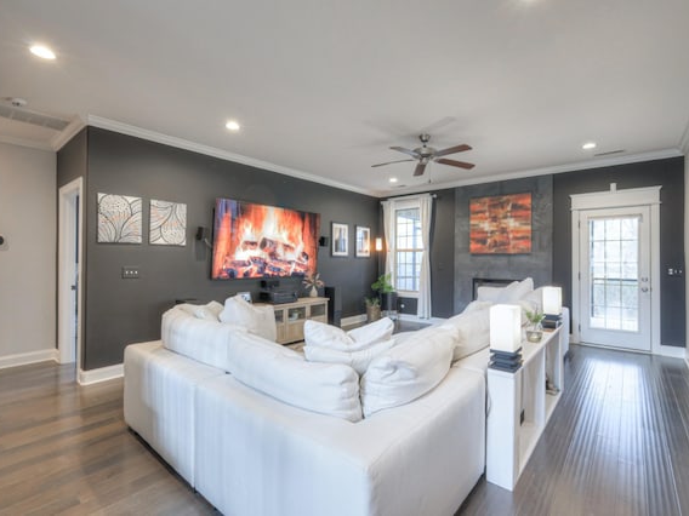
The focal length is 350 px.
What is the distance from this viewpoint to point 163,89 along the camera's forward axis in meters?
3.00

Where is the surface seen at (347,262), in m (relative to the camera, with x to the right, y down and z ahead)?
(0.07, 0.08, 6.88)

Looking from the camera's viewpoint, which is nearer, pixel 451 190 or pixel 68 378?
pixel 68 378

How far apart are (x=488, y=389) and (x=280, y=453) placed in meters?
1.28

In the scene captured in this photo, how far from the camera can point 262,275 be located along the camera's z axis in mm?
5271

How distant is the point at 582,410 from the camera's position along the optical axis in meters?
3.00

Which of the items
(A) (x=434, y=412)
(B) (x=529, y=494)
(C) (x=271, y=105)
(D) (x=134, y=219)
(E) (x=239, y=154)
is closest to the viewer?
(A) (x=434, y=412)

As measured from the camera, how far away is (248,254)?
5055 mm

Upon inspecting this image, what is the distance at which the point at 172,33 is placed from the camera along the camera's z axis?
2255 millimetres

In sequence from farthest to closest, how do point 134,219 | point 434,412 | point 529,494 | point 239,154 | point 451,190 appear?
point 451,190
point 239,154
point 134,219
point 529,494
point 434,412

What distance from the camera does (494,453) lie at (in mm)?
2025

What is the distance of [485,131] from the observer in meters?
3.89

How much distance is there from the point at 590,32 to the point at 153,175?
4325 mm

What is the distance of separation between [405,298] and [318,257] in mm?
2196

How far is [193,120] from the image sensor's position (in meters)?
3.69

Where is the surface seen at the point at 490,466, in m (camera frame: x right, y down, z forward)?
(0.87, 1.24, 2.04)

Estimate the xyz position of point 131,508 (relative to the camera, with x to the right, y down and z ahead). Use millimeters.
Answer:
(-1124, 1323, 1855)

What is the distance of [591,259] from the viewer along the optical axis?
17.0 feet

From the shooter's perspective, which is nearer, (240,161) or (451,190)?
(240,161)

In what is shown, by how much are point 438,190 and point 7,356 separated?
687 centimetres

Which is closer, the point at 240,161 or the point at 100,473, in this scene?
the point at 100,473

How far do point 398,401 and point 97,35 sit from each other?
9.49 feet

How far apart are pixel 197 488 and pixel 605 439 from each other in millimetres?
2810
